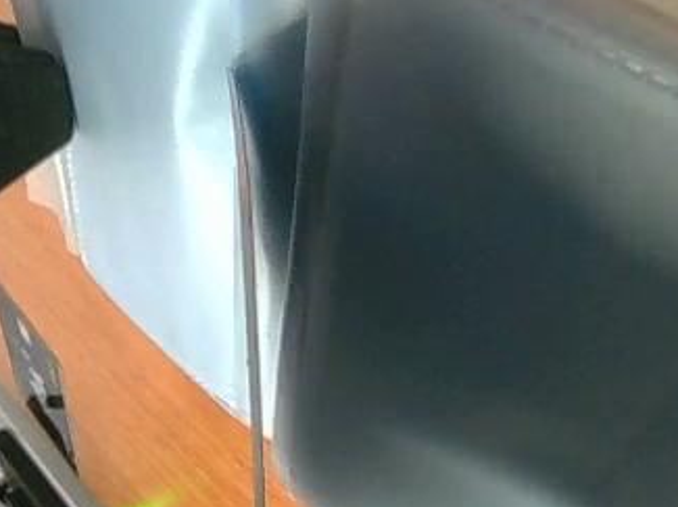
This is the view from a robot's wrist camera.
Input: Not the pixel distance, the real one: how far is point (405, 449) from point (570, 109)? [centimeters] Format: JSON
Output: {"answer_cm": 5.4}
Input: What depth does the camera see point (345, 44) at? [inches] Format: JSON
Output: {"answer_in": 3.4}
